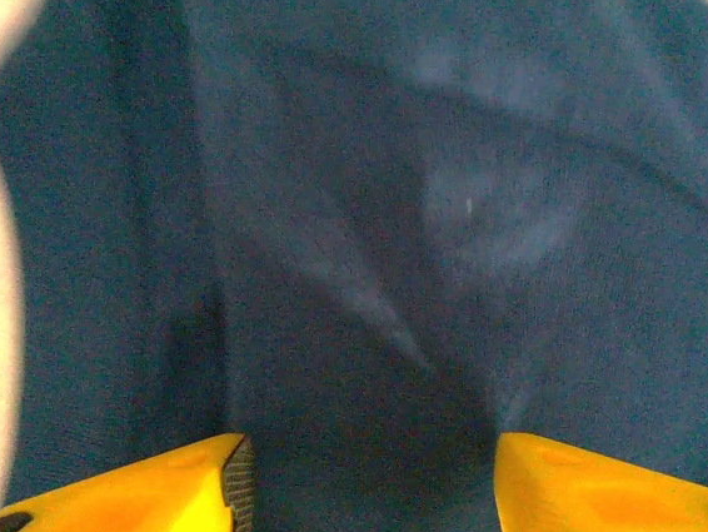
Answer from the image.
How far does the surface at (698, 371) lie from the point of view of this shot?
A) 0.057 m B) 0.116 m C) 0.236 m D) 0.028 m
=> B
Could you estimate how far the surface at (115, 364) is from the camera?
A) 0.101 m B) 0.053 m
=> A
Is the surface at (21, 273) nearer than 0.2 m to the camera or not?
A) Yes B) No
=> A
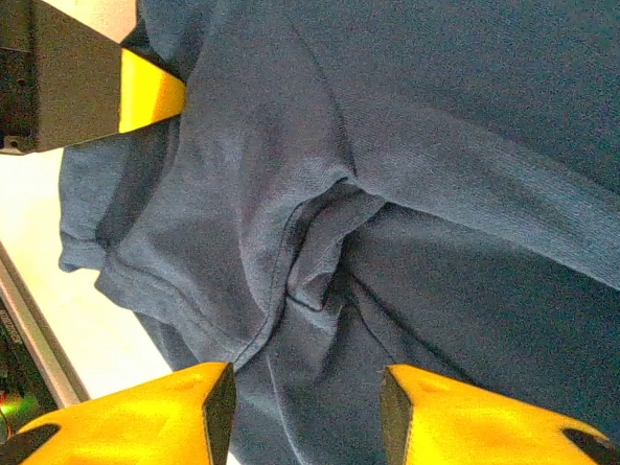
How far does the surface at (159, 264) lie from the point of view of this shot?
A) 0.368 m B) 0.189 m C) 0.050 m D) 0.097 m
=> B
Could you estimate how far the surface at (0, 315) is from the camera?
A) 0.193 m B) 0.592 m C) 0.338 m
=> C
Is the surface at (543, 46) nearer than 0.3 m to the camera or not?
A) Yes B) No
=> A
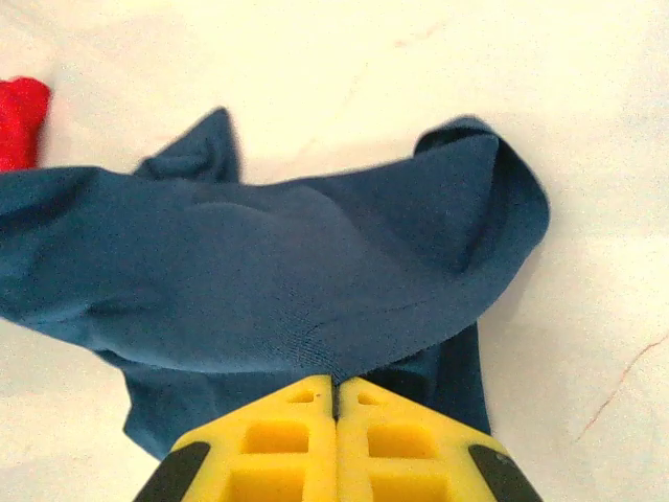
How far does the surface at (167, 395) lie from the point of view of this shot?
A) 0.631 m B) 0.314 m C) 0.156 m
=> B
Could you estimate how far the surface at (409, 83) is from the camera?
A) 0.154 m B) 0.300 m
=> B
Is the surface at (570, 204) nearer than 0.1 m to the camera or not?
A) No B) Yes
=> A
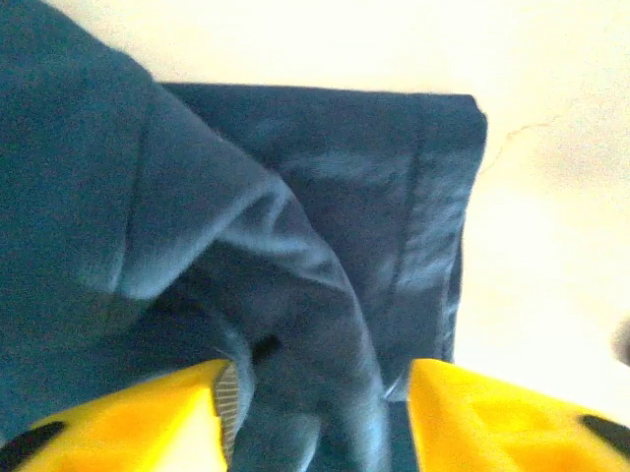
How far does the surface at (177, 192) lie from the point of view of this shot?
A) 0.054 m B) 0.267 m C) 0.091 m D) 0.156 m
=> C
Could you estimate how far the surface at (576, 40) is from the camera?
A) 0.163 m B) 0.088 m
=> A
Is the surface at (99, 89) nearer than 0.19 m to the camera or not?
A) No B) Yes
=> B
